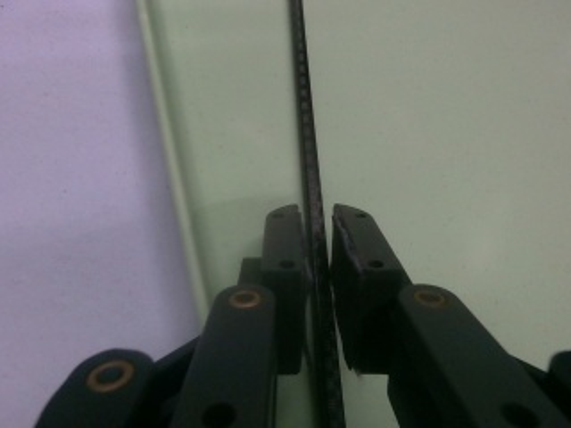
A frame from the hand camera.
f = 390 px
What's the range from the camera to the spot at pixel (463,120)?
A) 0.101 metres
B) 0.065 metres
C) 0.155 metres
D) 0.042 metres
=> C
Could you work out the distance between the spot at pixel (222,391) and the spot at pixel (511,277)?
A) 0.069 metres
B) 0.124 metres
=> B
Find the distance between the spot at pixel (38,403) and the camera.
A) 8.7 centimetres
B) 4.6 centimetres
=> A
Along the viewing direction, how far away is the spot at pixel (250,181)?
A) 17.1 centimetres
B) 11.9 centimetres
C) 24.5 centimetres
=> B
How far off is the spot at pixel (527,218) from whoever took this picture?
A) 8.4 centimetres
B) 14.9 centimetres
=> B
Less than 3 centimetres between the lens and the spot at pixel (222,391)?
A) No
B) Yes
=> A
